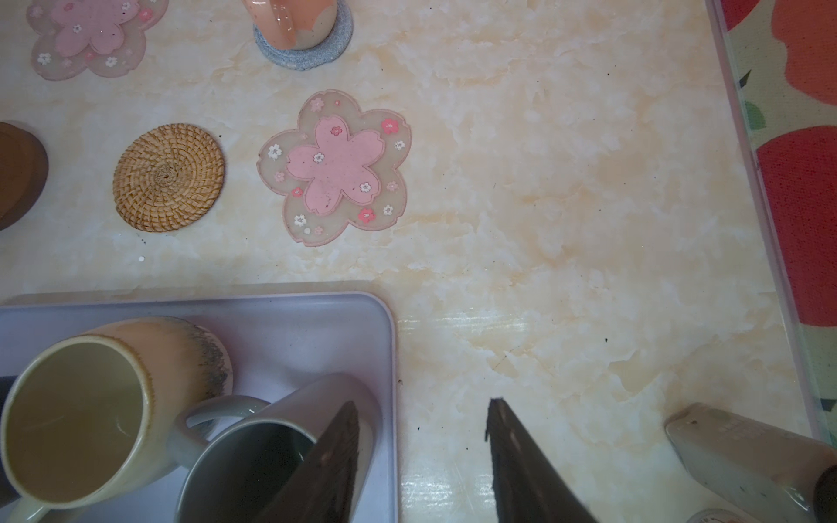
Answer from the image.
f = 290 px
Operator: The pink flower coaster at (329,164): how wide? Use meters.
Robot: 0.149
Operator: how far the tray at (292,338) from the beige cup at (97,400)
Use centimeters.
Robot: 12.6
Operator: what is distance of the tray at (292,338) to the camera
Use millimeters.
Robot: 258
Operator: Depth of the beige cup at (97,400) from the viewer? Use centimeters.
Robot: 20.4
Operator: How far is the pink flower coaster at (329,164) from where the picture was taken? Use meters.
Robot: 0.292
